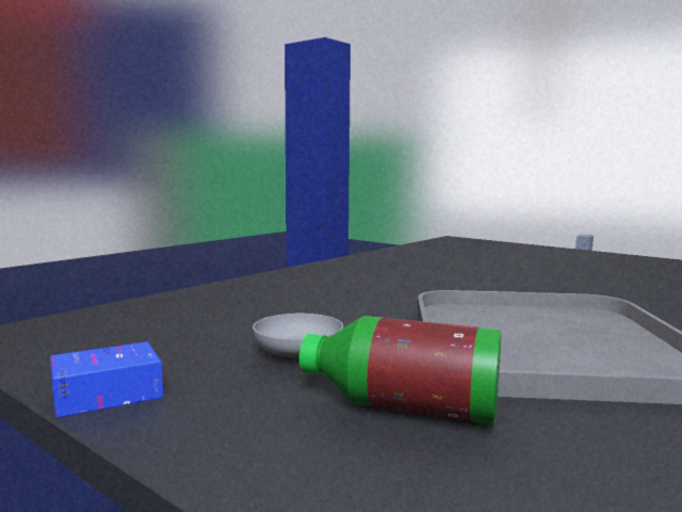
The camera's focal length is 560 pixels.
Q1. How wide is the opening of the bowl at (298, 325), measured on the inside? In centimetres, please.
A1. about 8.2 cm

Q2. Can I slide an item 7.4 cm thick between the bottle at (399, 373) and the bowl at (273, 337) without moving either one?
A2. no

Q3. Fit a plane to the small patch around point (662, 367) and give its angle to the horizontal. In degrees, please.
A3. about 0°

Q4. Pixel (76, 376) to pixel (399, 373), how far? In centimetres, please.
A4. about 22.6 cm

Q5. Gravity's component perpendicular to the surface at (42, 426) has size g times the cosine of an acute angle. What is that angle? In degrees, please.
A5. about 90°

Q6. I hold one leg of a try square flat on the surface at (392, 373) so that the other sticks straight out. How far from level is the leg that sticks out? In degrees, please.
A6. about 9°

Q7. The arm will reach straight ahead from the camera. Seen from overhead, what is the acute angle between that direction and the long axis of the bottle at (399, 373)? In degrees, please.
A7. about 71°

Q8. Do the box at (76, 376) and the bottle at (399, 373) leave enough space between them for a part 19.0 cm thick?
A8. no

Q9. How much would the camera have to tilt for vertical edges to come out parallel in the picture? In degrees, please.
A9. about 10°

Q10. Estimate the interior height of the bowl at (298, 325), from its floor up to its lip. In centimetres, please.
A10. about 2.0 cm

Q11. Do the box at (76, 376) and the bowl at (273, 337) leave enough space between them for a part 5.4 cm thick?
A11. yes

